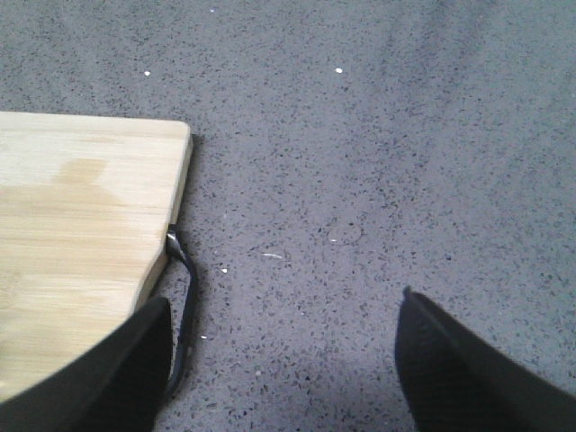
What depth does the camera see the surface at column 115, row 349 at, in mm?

85 mm.

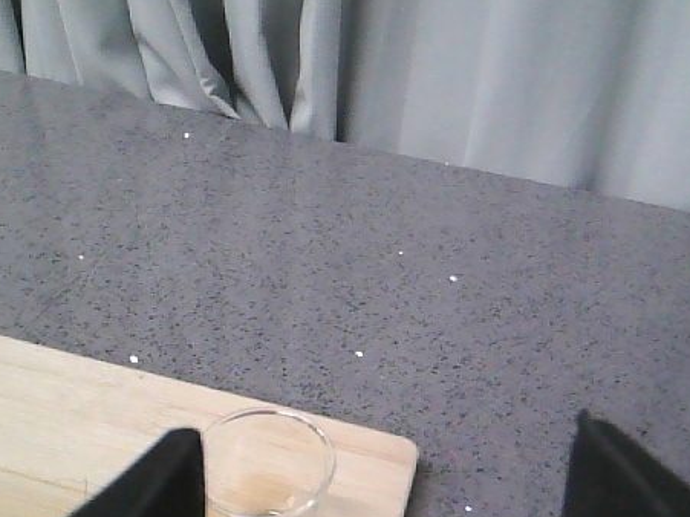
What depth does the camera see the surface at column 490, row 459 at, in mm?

363 mm.

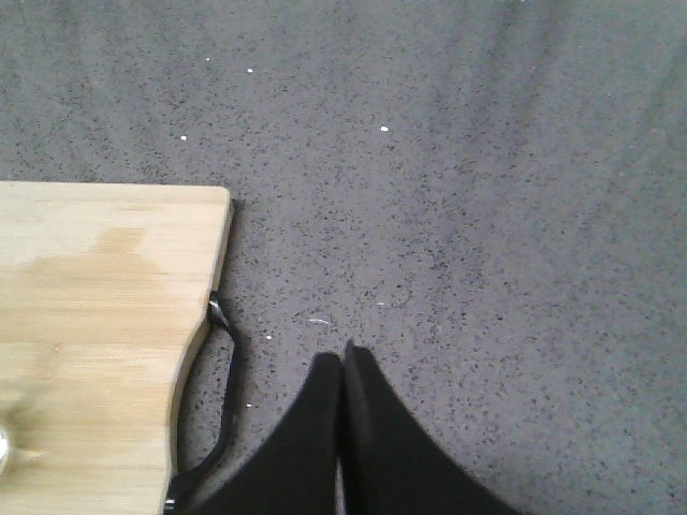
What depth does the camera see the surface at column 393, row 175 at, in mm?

378 mm.

